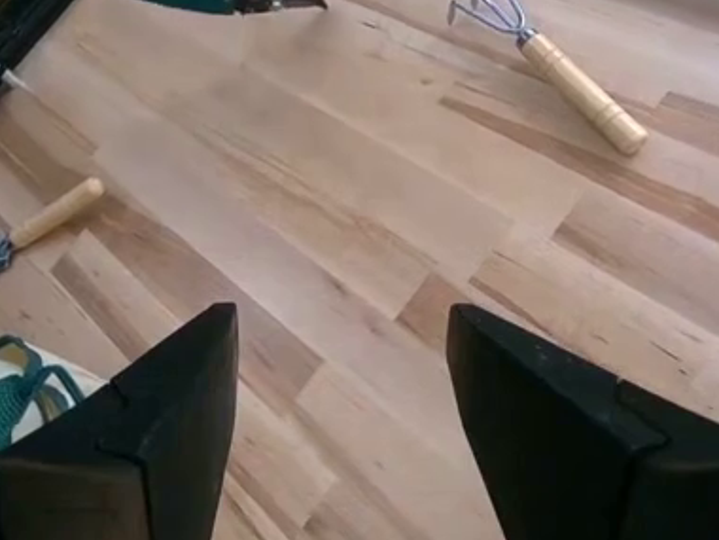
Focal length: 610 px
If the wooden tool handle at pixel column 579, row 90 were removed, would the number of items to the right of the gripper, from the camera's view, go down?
Yes.
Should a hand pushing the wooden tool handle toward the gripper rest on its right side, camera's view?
Yes.
